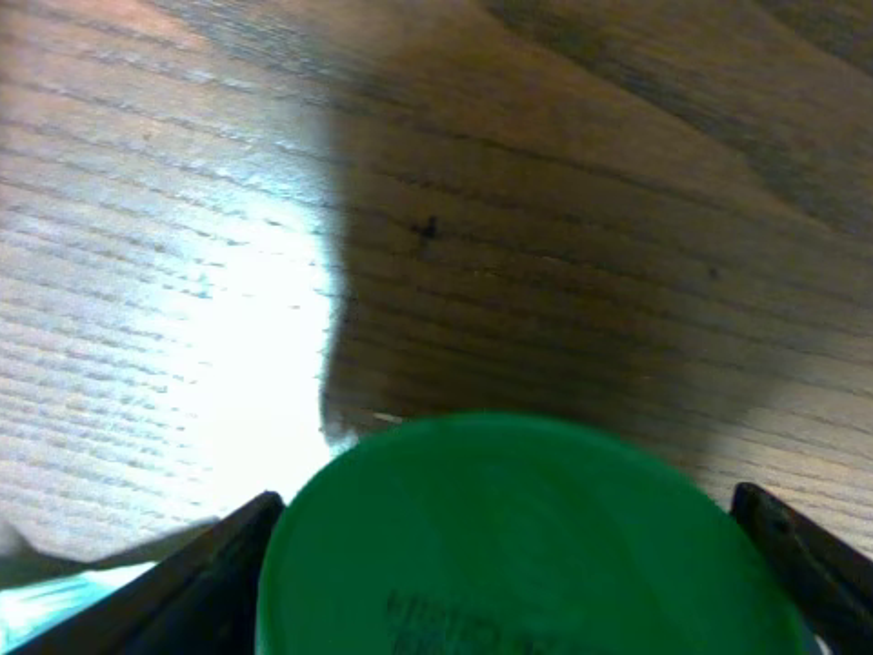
Along the hand's own axes, what displacement gets it to the lid at (493, 535) (cm)?
Answer:
left 0.0, then up 1.8, then back 1.7
